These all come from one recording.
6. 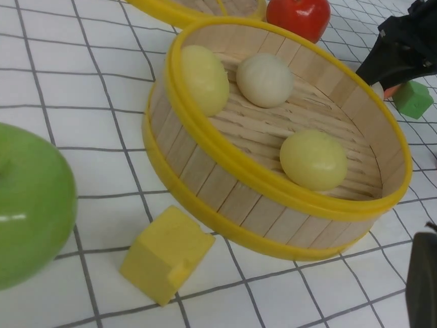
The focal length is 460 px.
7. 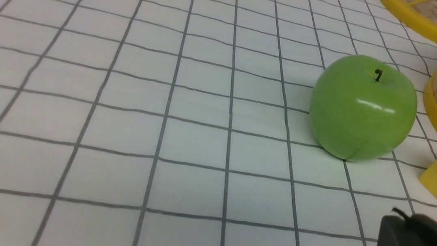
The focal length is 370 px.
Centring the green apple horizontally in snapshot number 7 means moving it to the left.
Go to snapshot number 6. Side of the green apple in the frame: left.
